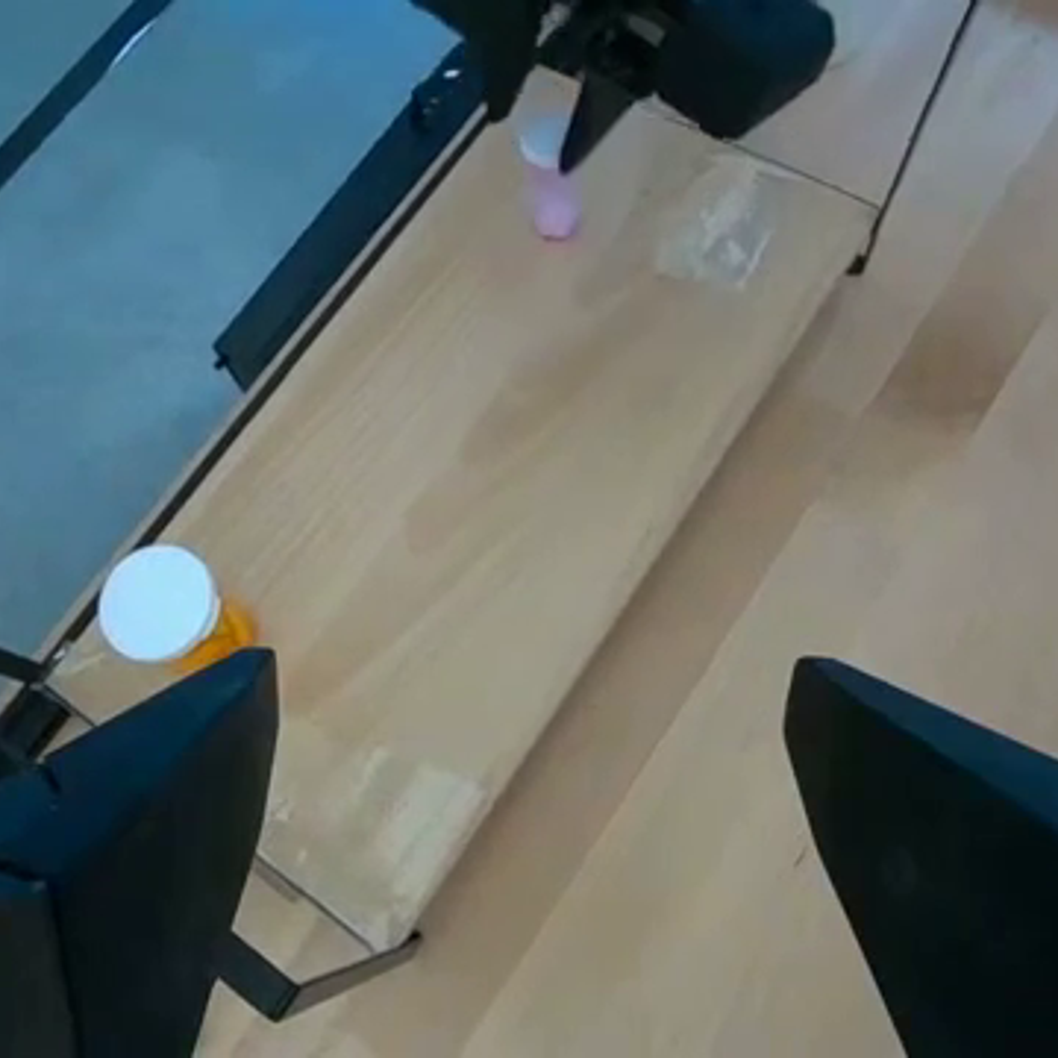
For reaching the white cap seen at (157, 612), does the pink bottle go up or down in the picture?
Down

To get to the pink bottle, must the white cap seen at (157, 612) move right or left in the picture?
Right

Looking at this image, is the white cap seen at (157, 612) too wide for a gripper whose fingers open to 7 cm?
No

